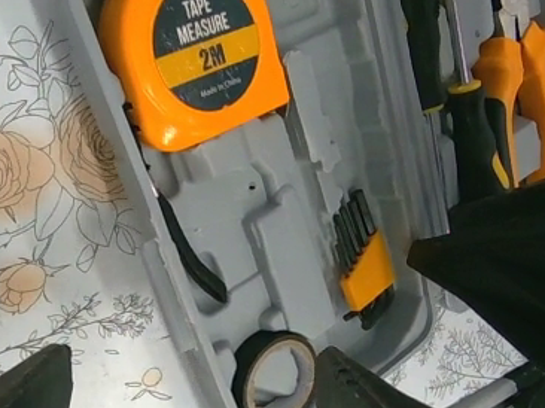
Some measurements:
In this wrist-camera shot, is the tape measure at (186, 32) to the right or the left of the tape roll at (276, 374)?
Left
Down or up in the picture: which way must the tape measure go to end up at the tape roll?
Down
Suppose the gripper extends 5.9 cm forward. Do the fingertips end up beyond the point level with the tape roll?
Yes
